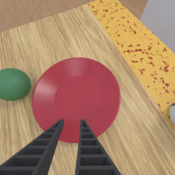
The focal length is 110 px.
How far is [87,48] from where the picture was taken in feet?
0.978

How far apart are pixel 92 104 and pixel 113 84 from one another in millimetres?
64

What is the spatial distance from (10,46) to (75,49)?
0.191m

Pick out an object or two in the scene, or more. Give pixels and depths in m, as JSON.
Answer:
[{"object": "ball", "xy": [10, 84], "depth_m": 0.199}, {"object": "plate", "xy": [76, 97], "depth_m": 0.242}]

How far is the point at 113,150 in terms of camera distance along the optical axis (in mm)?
203

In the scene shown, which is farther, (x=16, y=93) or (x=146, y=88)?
(x=146, y=88)

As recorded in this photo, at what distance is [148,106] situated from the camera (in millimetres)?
230

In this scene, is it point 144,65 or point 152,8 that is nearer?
point 144,65

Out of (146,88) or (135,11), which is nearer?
(146,88)

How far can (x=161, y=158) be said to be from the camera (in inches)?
7.62

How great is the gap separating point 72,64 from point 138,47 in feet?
0.612

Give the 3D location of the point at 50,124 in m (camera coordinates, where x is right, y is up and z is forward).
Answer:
(-0.072, -0.072, 0.212)

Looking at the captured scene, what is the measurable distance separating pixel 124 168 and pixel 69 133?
119 mm

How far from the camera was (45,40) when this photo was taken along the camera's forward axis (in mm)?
317

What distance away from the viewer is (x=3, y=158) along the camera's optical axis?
210 mm

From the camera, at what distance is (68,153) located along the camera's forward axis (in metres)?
0.206

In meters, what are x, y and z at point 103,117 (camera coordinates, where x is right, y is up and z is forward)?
(0.033, -0.060, 0.212)

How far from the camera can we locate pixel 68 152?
20.6cm
